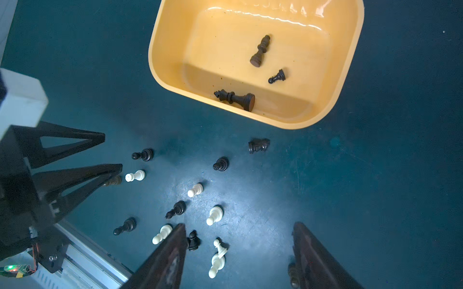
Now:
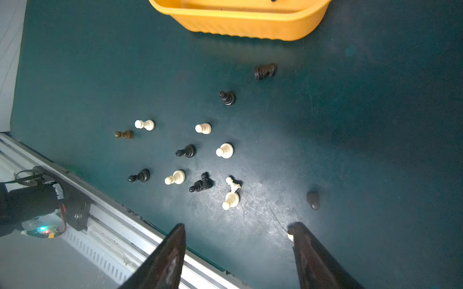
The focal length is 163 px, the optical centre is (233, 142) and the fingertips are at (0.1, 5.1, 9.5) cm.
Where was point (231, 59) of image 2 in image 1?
[228, 127]
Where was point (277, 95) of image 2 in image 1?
[268, 169]
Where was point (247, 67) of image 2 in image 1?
[242, 137]
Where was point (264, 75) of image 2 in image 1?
[257, 150]
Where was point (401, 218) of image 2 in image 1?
out of view
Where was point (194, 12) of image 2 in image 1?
[198, 98]
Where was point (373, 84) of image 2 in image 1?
[352, 176]
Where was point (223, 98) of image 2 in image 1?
[216, 168]
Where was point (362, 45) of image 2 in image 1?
[345, 139]
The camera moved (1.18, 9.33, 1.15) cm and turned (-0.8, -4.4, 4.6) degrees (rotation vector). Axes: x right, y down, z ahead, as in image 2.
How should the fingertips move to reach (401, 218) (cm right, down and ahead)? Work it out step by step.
Match in image 1: out of view, so can't triangulate
Estimated depth ≈ 19.1 cm
Right of the camera ≈ 19.7 cm
Down from the camera ≈ 8.4 cm
From the fingertips = (right, down, depth) - fingertips = (19.7, 8.4, 19.1) - (0.1, 5.1, 9.5) = (19.6, 3.3, 9.6) cm
Would the fingertips close on that exact spot? no
